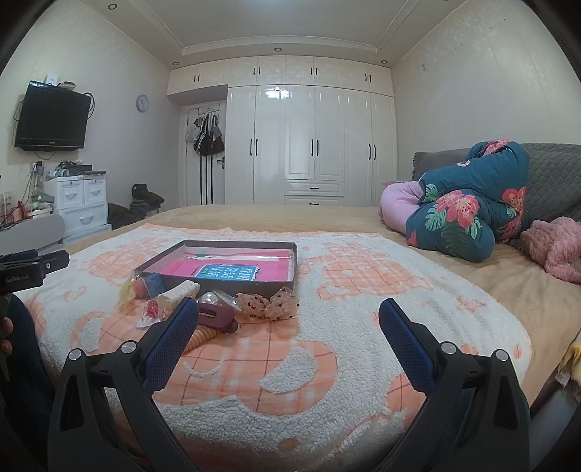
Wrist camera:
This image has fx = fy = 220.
What's the depth to point 402,75 in metres? A rough figure will do. Digits only.

2.1

depth of point 199,100
Answer in metres. A rough figure will do. Digits only.

2.9

So which is further, point 138,256 or the pearl-like ball near 211,298?

point 138,256

How much is the distance from the pearl-like ball near 211,298 to point 237,169 in metres? A rough figure will do. Digits only.

2.8

